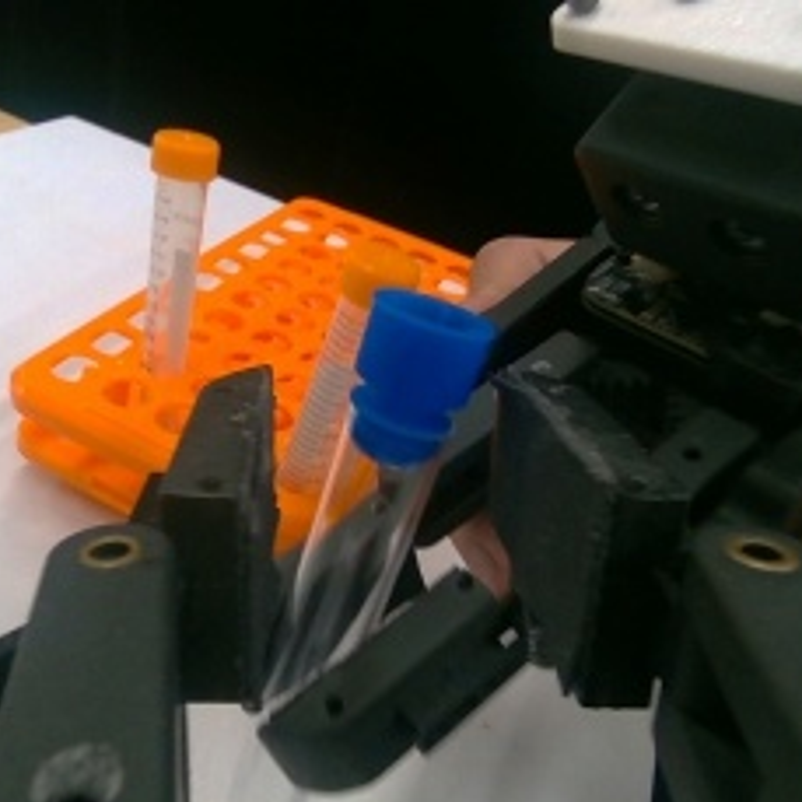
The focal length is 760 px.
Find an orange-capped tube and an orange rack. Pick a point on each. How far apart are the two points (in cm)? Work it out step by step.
Orange-capped tube: at (187, 148), depth ≈ 23.4 cm
Orange rack: at (103, 415), depth ≈ 25.2 cm
Gap in the image plane ≈ 8.8 cm
Depth gap = 25.2 - 23.4 = 1.8 cm
Distance = sqrt(gap in the image plane^2 + depth gap^2) = sqrt(8.8^2 + 1.8^2) = 9.0 cm
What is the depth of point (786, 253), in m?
0.117
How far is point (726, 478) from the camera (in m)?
0.120
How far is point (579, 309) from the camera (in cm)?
15.6
